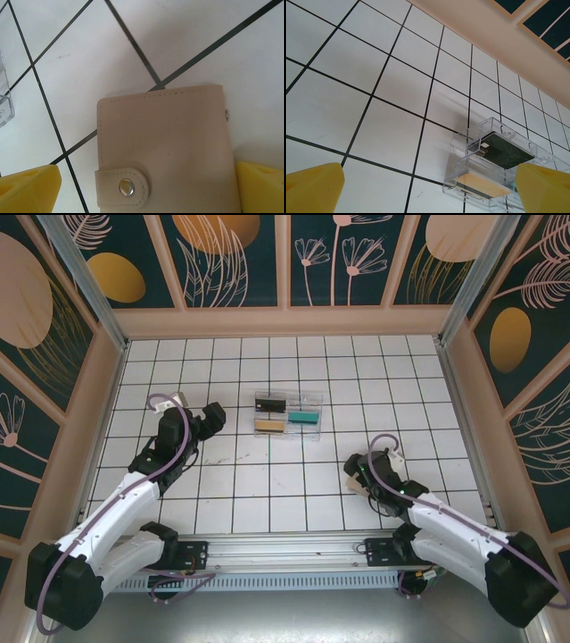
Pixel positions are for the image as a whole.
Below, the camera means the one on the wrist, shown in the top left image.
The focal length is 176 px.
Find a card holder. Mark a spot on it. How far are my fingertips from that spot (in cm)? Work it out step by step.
Where the fingertips would meet: at (145, 172), depth ≈ 9.3 cm
Card holder: at (169, 142), depth ≈ 9.0 cm
Forward = object depth - fingertip depth = 9.0 - 9.3 = -0.3 cm
Right of the fingertips ≈ 1.2 cm
Down from the fingertips ≈ -1.7 cm
Distance = √(forward² + right² + down²) = √((-0.3)² + 1.2² + (-1.7)²) = 2.1 cm
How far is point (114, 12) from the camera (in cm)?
13.4
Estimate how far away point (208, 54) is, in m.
0.10
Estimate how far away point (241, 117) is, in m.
0.09
